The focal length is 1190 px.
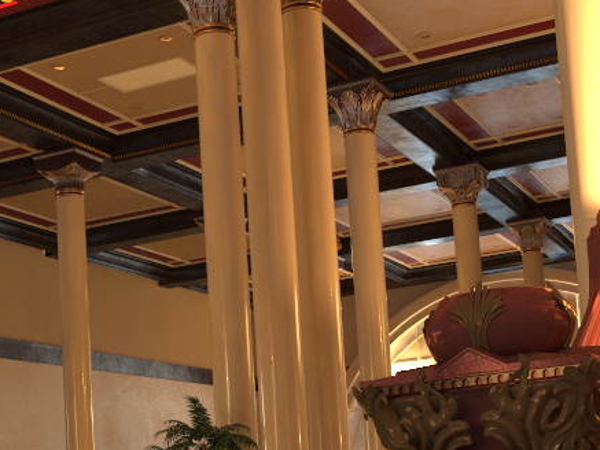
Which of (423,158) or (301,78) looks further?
(423,158)

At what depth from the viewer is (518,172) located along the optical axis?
1790cm

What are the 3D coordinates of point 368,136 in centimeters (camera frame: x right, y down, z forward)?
(76, -96, 1360)

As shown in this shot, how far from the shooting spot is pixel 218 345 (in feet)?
32.6

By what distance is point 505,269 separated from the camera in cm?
2534

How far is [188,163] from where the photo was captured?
17.2 meters

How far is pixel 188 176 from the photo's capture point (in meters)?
17.6

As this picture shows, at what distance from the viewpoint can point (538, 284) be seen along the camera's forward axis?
68.0 ft

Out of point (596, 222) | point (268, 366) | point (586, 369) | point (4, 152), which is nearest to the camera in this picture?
point (586, 369)

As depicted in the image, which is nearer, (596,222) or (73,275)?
(596,222)

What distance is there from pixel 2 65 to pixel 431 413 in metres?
10.9

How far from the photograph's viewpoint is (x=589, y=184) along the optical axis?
4.04 metres

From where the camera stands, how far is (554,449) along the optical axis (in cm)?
211

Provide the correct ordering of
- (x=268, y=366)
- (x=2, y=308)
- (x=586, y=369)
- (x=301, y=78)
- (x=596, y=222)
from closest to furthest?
(x=586, y=369)
(x=596, y=222)
(x=268, y=366)
(x=301, y=78)
(x=2, y=308)

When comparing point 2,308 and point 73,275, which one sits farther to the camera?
point 2,308

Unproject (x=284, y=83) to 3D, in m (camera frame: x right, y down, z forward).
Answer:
(-0.13, -1.07, 9.41)

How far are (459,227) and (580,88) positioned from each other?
13.1 metres

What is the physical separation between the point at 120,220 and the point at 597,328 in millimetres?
17005

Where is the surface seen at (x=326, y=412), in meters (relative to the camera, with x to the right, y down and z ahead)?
(0.24, 1.50, 9.43)

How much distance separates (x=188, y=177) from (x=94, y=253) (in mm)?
4017

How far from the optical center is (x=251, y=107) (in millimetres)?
9257

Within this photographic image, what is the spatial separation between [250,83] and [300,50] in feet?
3.23

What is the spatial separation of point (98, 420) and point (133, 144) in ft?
24.4
